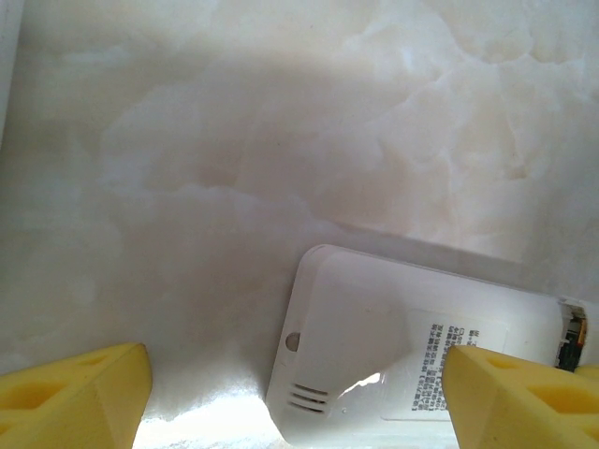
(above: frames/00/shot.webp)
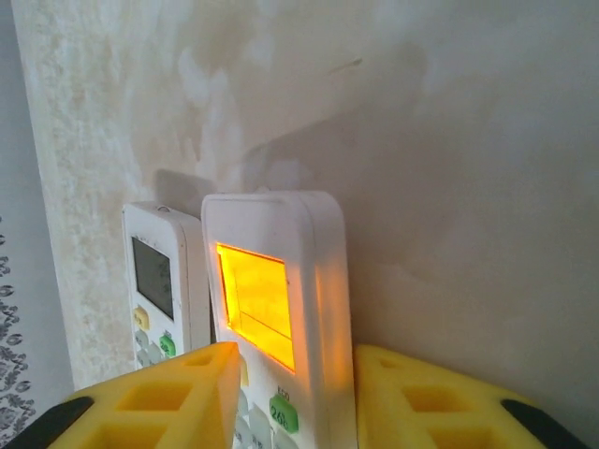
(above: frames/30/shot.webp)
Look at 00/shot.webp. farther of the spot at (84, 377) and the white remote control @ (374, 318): the white remote control @ (374, 318)
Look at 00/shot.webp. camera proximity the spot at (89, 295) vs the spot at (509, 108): the spot at (89, 295)
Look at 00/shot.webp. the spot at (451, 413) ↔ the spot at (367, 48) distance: 10 centimetres
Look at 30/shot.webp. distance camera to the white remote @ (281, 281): 8 centimetres
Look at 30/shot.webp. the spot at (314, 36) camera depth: 9 centimetres
